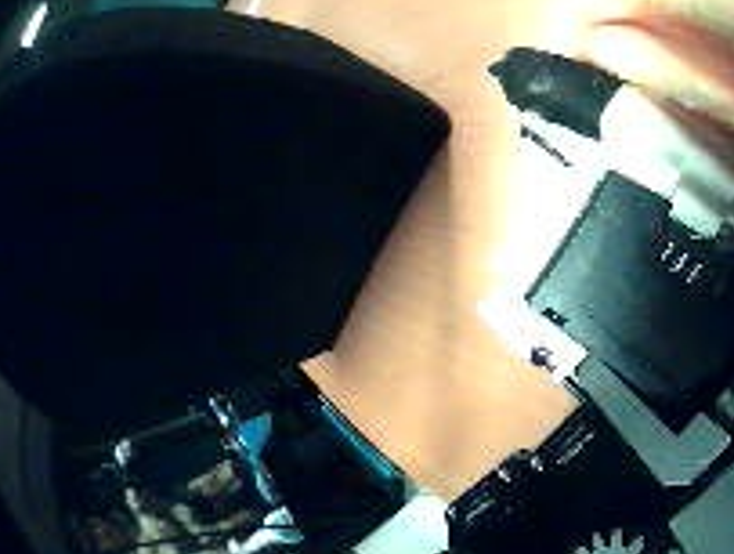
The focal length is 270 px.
From the viewpoint of this photo, the surface at (200, 295) is 14 centimetres away.
The range from the camera to the surface at (395, 331) is 22 centimetres.
From where the picture was taken, the surface at (522, 200) is about 11 centimetres away.
Looking through the camera, the surface at (421, 447) is about 23 centimetres away.
In this image, the depth of the surface at (493, 240) is roughly 13 centimetres.
